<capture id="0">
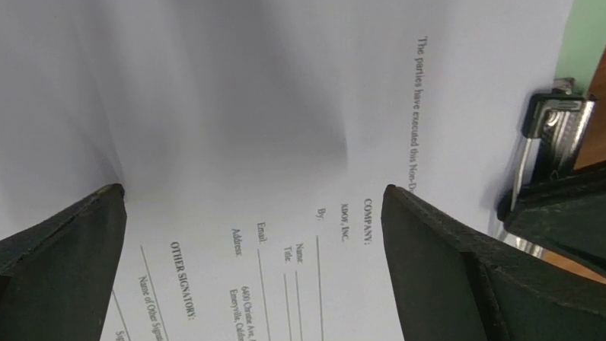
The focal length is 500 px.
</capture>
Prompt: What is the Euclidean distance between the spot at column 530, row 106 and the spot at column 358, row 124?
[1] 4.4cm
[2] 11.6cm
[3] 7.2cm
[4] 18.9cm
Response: [3]

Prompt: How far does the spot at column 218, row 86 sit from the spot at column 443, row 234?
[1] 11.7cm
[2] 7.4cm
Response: [2]

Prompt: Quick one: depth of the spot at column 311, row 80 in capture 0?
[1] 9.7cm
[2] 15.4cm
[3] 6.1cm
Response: [2]

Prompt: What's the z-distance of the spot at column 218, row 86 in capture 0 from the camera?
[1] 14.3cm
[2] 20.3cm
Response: [1]

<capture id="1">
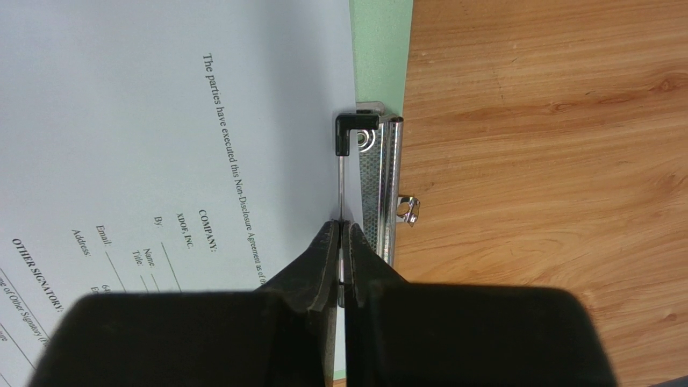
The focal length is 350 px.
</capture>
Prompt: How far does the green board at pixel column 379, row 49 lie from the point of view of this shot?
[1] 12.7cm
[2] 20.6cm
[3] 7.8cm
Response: [1]

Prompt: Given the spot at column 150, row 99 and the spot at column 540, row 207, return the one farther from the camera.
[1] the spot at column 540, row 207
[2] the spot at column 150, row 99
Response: [1]

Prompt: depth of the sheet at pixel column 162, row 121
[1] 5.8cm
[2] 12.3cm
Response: [2]

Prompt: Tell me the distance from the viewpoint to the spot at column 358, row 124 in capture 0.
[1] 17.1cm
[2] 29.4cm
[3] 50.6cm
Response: [1]

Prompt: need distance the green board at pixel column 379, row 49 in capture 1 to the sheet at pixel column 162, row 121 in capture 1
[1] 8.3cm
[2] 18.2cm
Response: [1]

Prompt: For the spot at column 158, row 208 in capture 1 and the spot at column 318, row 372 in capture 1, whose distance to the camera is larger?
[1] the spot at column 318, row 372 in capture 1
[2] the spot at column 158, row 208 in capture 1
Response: [2]

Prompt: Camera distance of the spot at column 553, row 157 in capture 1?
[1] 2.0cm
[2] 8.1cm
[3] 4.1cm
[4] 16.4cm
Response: [4]

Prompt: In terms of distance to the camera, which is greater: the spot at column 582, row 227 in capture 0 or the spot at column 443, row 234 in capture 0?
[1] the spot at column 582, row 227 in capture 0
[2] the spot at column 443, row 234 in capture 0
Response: [1]

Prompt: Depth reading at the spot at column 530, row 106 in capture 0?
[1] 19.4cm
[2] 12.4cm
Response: [1]

